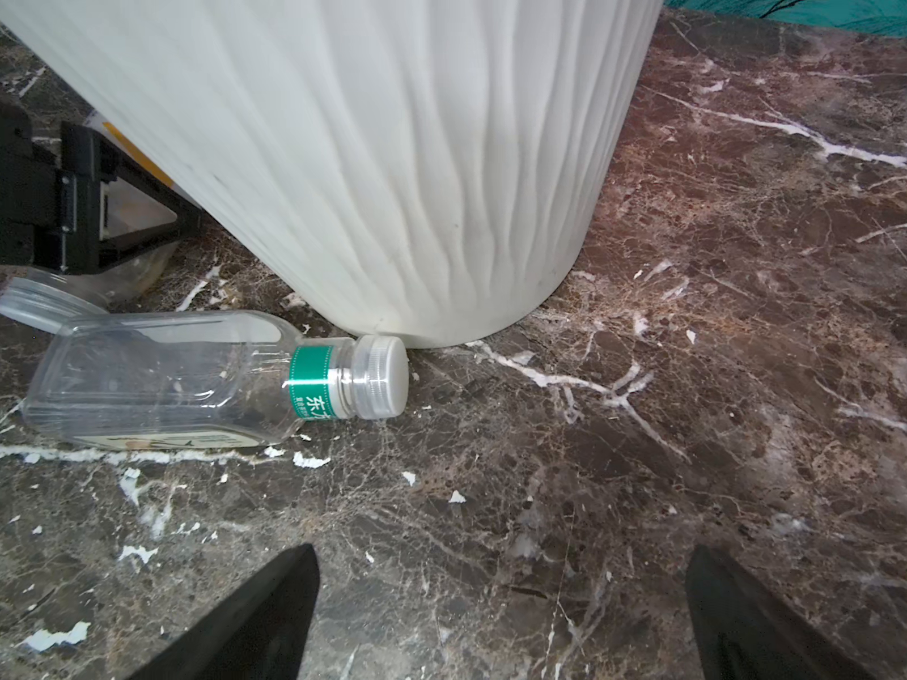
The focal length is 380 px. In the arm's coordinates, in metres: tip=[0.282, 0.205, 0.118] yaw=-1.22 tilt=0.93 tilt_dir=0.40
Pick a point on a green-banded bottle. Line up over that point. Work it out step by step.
Green-banded bottle: pixel (166, 377)
Where the gripper would land: (507, 562)
Offset right in the picture ≈ -0.154 m
Offset up in the picture ≈ 0.073 m
Picture right, in the arm's axes = (cos(yaw), sin(yaw)) = (cos(-1.22), sin(-1.22)) = (0.344, -0.939)
Picture up, in the arm's axes = (-sin(yaw), cos(yaw)) = (0.939, 0.344)
Move = offset right × picture right + offset up × picture up = -0.154 × (0.344, -0.939) + 0.073 × (0.939, 0.344) = (0.016, 0.170) m
New position = tip + move = (0.282, 0.205) + (0.016, 0.170) = (0.298, 0.375) m
Length of the move = √(0.016² + 0.170²) = 0.171 m
Lined up before moving (within 0.02 m)? 0.171 ≥ 0.02, so no
